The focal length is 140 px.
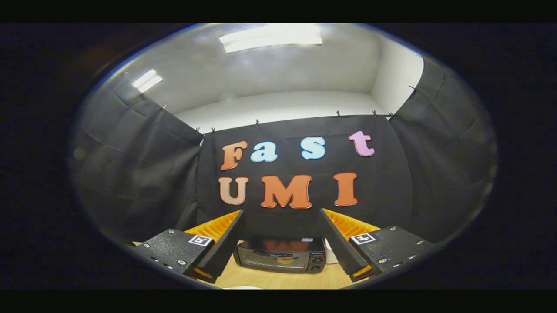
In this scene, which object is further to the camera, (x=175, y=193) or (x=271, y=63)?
(x=271, y=63)

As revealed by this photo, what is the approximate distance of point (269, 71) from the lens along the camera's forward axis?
5.756ft

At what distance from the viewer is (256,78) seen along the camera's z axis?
1.869 metres

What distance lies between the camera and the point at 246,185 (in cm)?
105.6

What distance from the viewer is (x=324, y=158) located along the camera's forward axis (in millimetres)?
1009

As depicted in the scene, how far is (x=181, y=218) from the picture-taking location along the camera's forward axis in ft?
2.975

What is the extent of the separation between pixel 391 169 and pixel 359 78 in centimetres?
212.9

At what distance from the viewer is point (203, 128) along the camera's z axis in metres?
1.990

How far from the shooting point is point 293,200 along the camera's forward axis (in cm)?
94.3

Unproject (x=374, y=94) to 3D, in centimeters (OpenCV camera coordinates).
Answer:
(179.5, -153.4, 205.2)

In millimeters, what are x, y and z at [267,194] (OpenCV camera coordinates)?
(-111, 266, 995)

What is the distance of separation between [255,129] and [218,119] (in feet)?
3.913

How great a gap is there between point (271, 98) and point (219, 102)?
0.970m

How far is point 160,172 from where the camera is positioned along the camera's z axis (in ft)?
2.613

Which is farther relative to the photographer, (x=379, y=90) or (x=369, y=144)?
(x=379, y=90)

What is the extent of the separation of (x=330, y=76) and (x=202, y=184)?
2.552 metres

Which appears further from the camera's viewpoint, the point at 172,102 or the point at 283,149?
the point at 172,102

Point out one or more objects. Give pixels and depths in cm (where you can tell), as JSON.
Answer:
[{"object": "toaster oven", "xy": [281, 255], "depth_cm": 50.4}, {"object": "black cloth wall", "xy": [391, 174], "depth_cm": 85.7}, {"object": "light wooden table", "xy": [278, 280]}]
